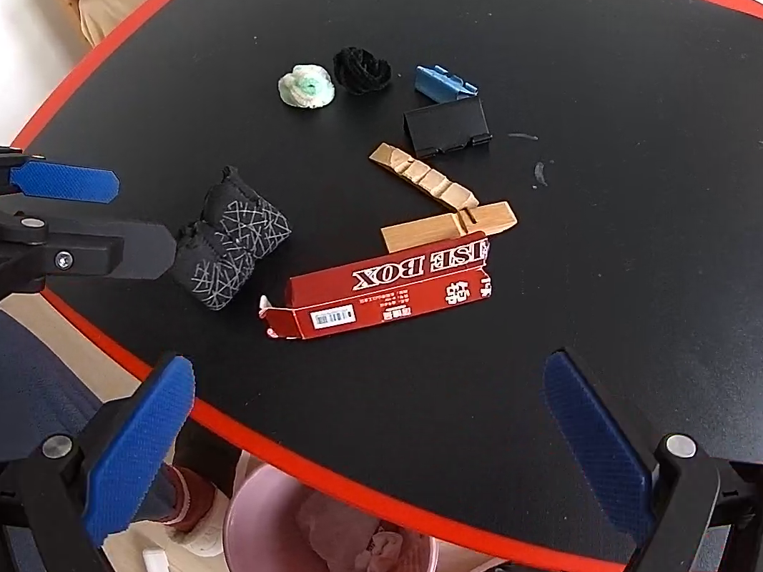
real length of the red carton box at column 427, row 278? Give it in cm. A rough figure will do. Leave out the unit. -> 9
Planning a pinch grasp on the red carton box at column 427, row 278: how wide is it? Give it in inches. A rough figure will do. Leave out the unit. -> 1
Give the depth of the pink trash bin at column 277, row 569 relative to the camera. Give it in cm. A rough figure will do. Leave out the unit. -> 39
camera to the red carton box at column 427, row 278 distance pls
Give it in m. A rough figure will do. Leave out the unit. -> 0.17
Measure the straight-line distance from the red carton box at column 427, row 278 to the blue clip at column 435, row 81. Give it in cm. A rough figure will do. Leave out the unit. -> 12
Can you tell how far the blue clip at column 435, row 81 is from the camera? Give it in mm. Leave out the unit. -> 232
